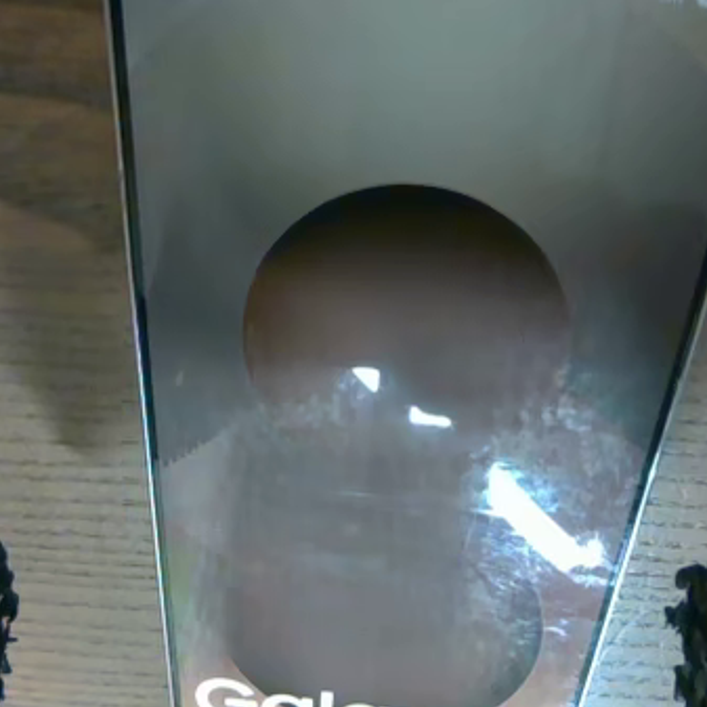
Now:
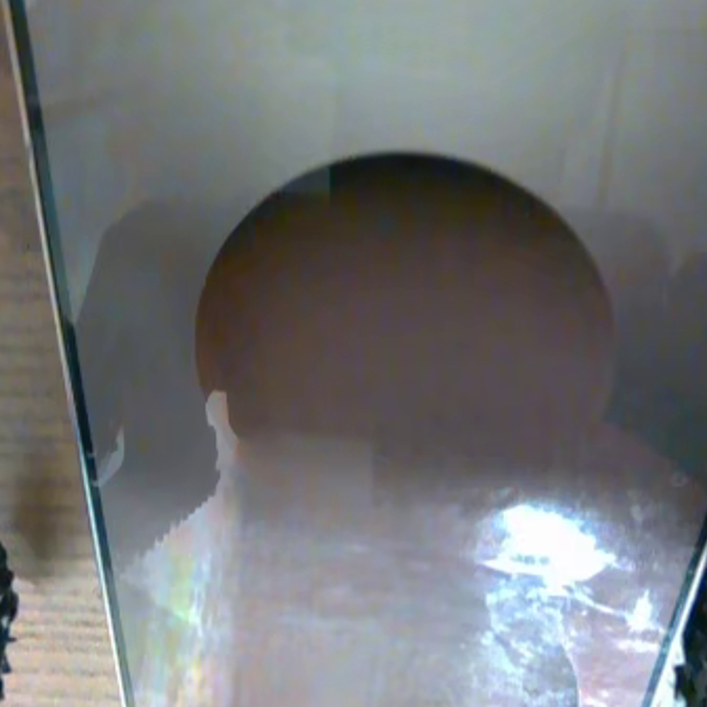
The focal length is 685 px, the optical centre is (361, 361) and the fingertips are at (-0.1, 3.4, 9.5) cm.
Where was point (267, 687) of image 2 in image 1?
[286, 614]
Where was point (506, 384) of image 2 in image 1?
[486, 365]
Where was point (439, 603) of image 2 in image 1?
[430, 542]
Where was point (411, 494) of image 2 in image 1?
[409, 451]
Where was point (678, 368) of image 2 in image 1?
[620, 353]
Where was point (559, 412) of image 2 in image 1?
[527, 387]
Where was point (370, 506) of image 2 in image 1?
[375, 460]
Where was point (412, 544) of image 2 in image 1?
[410, 492]
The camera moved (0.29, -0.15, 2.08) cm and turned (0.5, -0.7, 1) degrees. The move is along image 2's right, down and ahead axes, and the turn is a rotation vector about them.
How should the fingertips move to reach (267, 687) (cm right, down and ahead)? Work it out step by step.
Same point in image 1: (286, 614)
Lens distortion: small
Without the rotation = (286, 614) rotated by (-0.5, 0.7, -1) degrees = (299, 622)
Parallax in y = 622 - 687 = -65 px
Pixels from centre = 622 - 361 = 261 px
Depth = (focal length * move down - pixels from centre * move ahead) / parallax = (685 * (-0.15) - 261 * 2.08) / (-65) = (-102.75 - 542.88) / (-65) = -645.63 / (-65) = 9.9 cm
Right of the camera = (x - centre x) * depth / focal length = (267 - 361) * 9.9 / 685 = -1.4 cm
Down from the camera = (y - centre y) * depth / focal length = (687 - 361) * 9.9 / 685 = 4.7 cm
Offset = (right, down, depth) - fingertips = (-1.4, 4.7, 9.9) - (-0.1, 3.4, 9.5) = (-1.3, 1.3, 0.4) cm
Between the fingers? maybe
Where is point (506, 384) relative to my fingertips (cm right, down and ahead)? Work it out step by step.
Same point in image 1: (486, 365)
Lens distortion: small
Without the rotation = (486, 365) rotated by (-0.5, 0.7, -1) degrees = (495, 369)
Parallax in y = 369 - 384 = -15 px
Pixels from centre = 369 - 361 = 8 px
Depth = (focal length * move down - pixels from centre * move ahead) / parallax = (685 * (-0.15) - 8 * 2.08) / (-15) = (-102.75 - 16.64) / (-15) = -119.39 / (-15) = 8.0 cm
Right of the camera = (x - centre x) * depth / focal length = (506 - 361) * 8.0 / 685 = 1.7 cm
Down from the camera = (y - centre y) * depth / focal length = (384 - 361) * 8.0 / 685 = 0.3 cm
Offset = (right, down, depth) - fingertips = (1.7, 0.3, 8.0) - (-0.1, 3.4, 9.5) = (1.8, -3.1, -1.5) cm
Between the fingers? no
